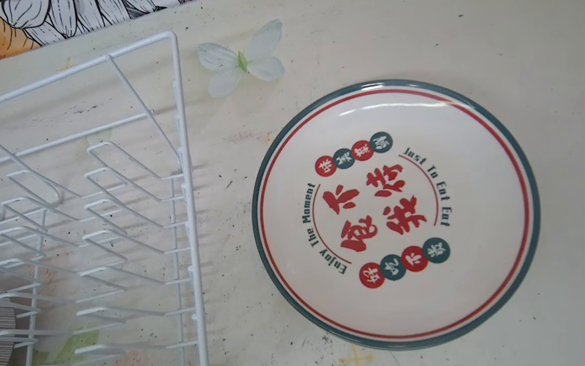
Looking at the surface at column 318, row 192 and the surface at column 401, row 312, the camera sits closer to the surface at column 401, row 312.
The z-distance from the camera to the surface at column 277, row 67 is 386 mm.
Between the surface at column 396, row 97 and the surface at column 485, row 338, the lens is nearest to the surface at column 485, row 338.
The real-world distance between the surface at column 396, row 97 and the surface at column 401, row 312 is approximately 164 mm.
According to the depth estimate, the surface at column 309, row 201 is 282 mm from the camera.
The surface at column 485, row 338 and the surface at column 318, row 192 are 159 mm apart.
